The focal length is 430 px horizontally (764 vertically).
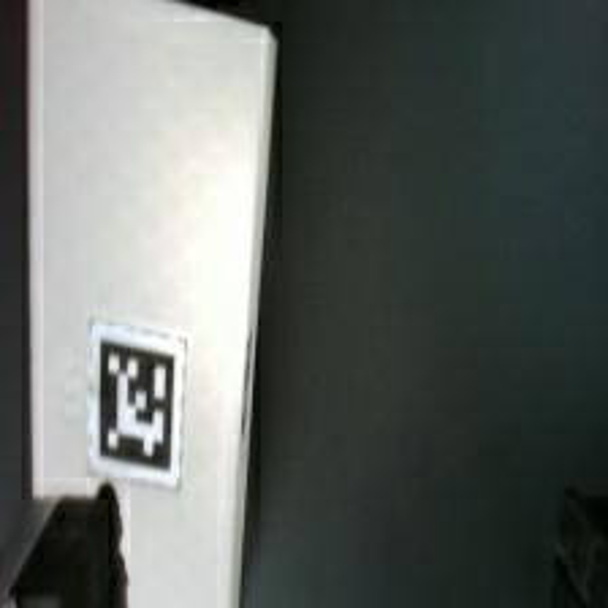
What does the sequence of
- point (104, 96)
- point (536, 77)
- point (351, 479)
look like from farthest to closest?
point (351, 479) → point (536, 77) → point (104, 96)

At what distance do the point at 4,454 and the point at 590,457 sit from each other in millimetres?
210

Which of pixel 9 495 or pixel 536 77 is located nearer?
pixel 536 77

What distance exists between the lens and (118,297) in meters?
0.12

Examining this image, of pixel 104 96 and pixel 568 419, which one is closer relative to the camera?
pixel 104 96

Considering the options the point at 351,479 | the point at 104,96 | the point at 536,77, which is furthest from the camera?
the point at 351,479

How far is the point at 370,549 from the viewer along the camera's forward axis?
160 mm

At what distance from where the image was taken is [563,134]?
13.7 cm

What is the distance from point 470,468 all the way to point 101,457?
122 mm

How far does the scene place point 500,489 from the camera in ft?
0.51

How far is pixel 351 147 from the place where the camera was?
0.14 metres

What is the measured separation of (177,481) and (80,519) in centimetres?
5.2

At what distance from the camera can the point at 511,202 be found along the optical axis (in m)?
0.14

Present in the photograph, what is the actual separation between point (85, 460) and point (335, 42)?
10.2cm

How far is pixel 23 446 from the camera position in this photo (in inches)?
6.06

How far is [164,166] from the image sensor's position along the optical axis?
111 mm

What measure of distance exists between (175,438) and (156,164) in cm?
4.3

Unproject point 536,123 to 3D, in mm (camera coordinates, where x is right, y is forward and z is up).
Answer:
(72, 137, 31)

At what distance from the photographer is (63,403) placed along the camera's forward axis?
4.74 inches

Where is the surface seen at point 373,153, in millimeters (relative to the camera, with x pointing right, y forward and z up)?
(21, 138, 27)

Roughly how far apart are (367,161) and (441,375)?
0.05m

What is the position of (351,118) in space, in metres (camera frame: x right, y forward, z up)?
(0.014, 0.137, 0.033)
